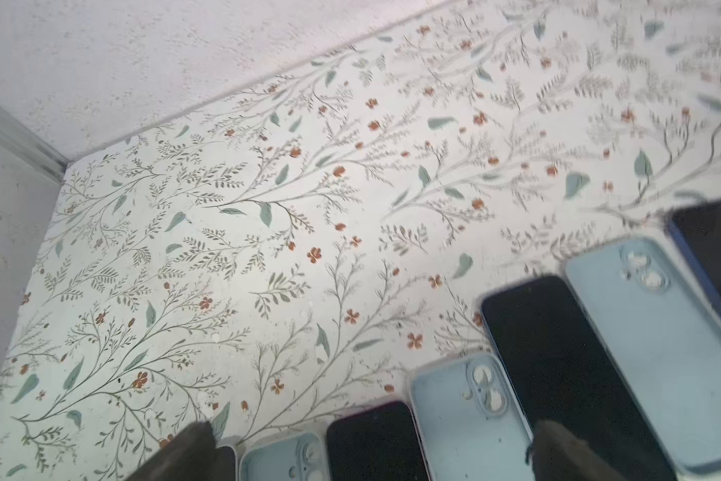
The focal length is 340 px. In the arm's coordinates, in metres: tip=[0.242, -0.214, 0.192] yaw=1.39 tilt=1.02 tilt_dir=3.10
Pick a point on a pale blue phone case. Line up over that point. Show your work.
Pale blue phone case: pixel (715, 413)
Where the gripper would land: (427, 455)
Error right in the image ≈ 0.191 m
Error up in the image ≈ 0.019 m
Image right, in the arm's axes = (cos(yaw), sin(yaw)) = (cos(1.39), sin(1.39)) = (0.180, 0.984)
Image up, in the arm's axes = (-sin(yaw), cos(yaw)) = (-0.984, 0.180)
Move = error right * image right + error up * image up = 0.191 * (0.180, 0.984) + 0.019 * (-0.984, 0.180) = (0.016, 0.191) m
Goal = tip + move = (0.242, -0.214) + (0.016, 0.191) = (0.258, -0.023) m
Length of the move = sqrt(0.016^2 + 0.191^2) = 0.192 m
Already lined up (within 0.02 m)? 0.192 >= 0.02, so no
